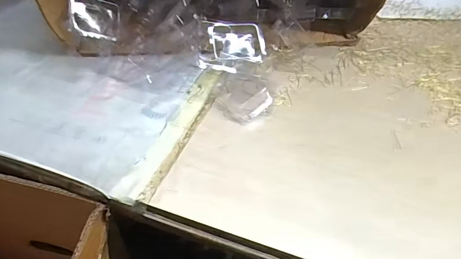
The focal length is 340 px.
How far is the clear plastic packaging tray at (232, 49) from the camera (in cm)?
57.4
